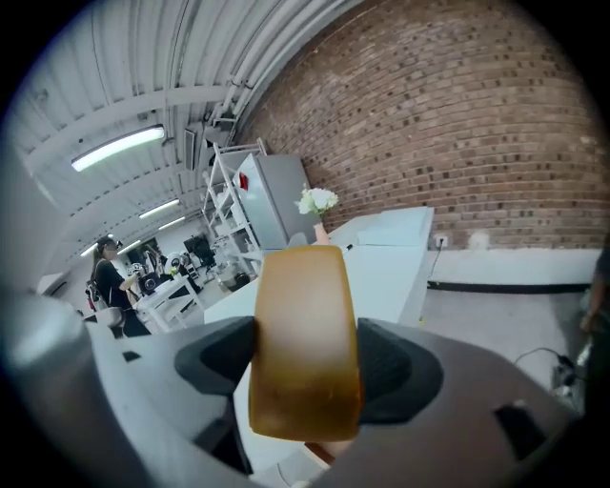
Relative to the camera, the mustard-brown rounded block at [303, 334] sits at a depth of 82 mm.
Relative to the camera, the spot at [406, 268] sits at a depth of 361 mm.
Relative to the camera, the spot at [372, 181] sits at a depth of 1083 mm.
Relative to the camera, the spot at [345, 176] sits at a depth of 1224 mm.
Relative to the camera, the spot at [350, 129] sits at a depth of 972 mm.
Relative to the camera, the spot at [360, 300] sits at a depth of 326 mm.
